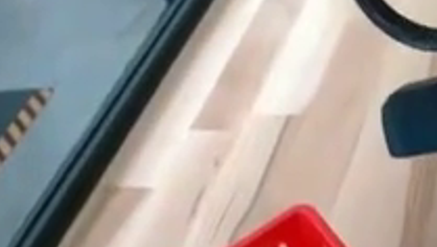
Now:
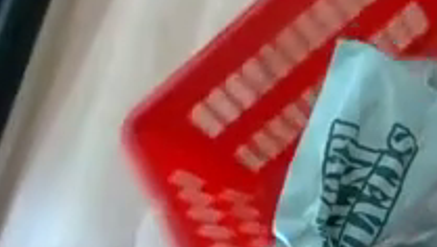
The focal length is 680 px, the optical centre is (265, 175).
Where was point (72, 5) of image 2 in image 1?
[80, 241]
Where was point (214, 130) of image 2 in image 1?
out of view
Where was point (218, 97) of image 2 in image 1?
out of view
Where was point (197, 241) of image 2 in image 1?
out of view
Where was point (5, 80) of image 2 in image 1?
out of view
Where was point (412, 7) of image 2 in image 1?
out of view
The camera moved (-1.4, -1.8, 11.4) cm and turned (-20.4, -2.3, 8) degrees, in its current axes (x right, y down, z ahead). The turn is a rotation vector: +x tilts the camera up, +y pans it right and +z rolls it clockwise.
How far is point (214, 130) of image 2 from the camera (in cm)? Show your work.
Same point in image 1: out of view, so can't triangulate
Estimated depth ≈ 21.4 cm
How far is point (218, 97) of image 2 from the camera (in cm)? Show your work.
Same point in image 1: out of view, so can't triangulate
Estimated depth ≈ 20.6 cm
